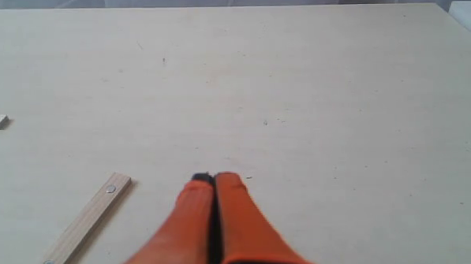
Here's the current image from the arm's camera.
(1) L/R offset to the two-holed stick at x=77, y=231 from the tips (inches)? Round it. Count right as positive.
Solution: -4
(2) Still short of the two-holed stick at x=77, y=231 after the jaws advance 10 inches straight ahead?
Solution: no
